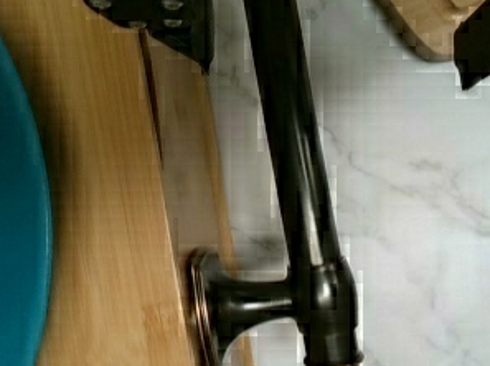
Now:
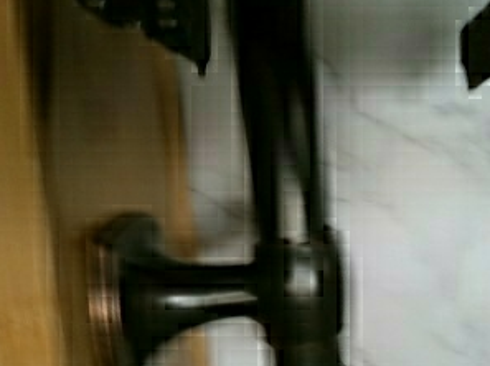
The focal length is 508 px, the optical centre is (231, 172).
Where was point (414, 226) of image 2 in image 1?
[402, 254]
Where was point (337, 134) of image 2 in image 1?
[340, 185]
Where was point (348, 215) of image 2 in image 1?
[351, 245]
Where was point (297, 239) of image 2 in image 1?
[318, 262]
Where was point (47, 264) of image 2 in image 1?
[174, 281]
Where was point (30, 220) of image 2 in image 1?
[165, 255]
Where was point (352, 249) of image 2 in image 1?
[355, 272]
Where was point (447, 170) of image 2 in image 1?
[424, 211]
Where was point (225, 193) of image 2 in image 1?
[257, 230]
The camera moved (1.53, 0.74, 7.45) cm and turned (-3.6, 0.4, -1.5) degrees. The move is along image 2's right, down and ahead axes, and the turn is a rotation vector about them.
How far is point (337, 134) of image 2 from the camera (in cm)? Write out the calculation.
In image 1: (340, 185)
Lens distortion: small
Corrected for the turn = (340, 185) rotated by (3.6, -0.4, 1.5) degrees = (336, 156)
Disparity in y = 156 - 134 = 22 px
Pixels from centre = 156 - 172 = -16 px
Depth = (focal length × move down - pixels from centre × move ahead) / disparity = (508 × 0.74 - (-16) × 7.45) / 22 = (375.92 - (-119.2)) / 22 = 495.12 / 22 = 22.5 cm
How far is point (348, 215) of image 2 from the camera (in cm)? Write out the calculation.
In image 1: (351, 245)
Lens distortion: small
Corrected for the turn = (351, 245) rotated by (3.6, -0.4, 1.5) degrees = (345, 216)
Disparity in x = 345 - 348 = -3 px, too small to triangulate
Depth ≈ 22.4 cm
